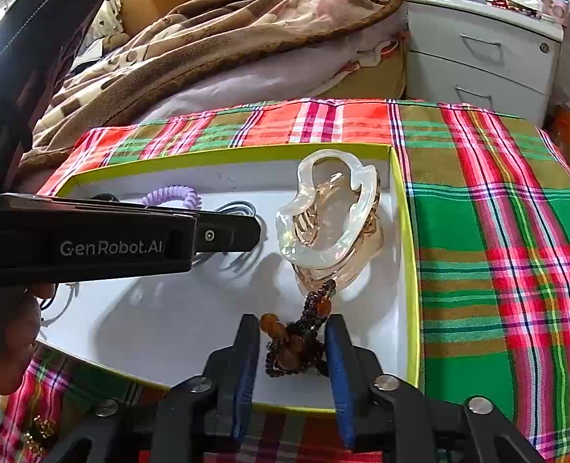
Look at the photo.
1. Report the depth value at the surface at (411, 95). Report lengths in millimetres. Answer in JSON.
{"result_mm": 757}
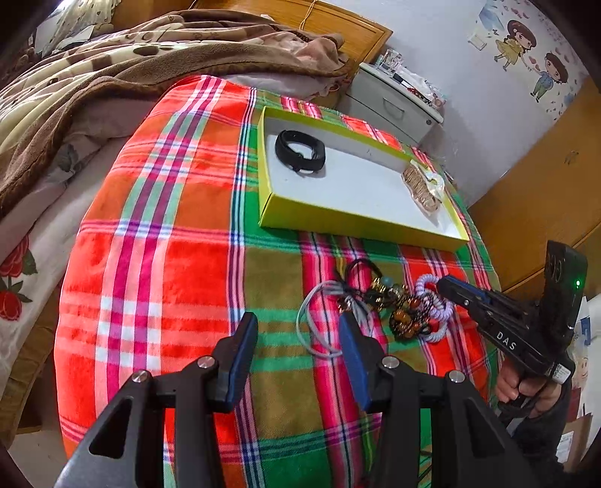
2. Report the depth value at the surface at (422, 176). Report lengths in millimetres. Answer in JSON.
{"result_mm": 278}
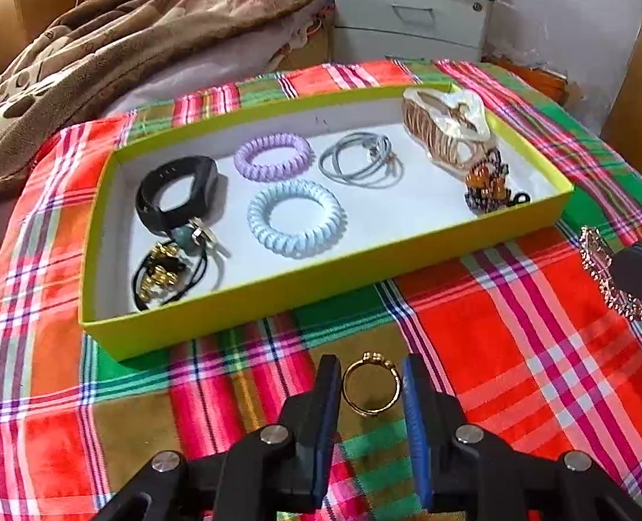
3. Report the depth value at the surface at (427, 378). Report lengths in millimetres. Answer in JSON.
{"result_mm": 98}
